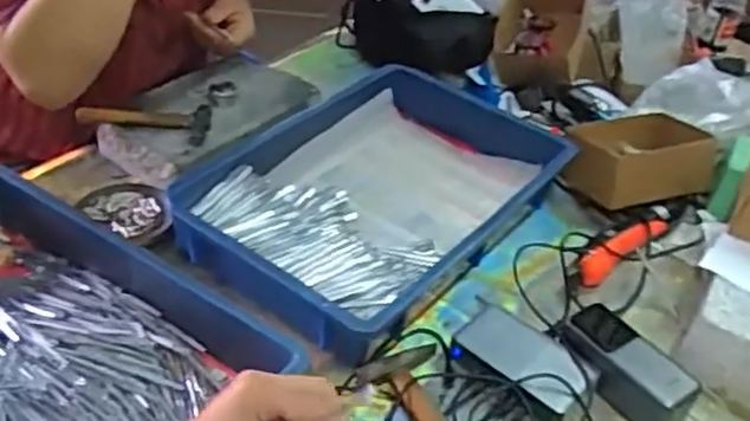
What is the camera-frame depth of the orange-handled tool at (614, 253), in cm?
92.6
